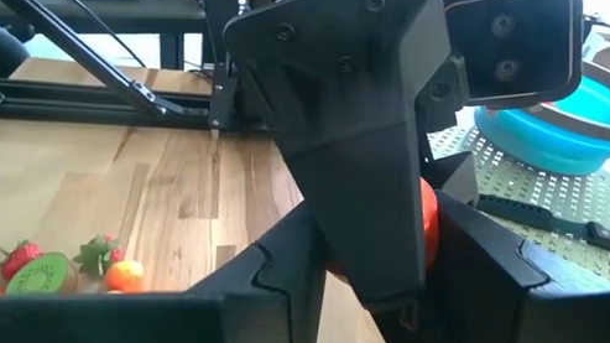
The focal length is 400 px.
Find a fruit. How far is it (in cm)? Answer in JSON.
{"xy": [125, 274], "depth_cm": 35.4}
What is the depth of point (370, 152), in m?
0.085
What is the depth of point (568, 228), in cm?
33.3
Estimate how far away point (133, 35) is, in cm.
80.8
